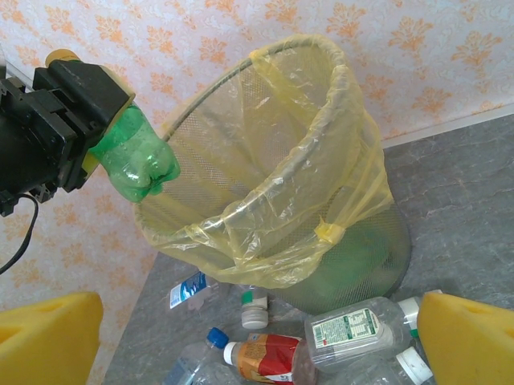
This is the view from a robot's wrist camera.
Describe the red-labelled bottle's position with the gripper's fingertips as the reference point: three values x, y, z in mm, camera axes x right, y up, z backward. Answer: (11, -174, -294)
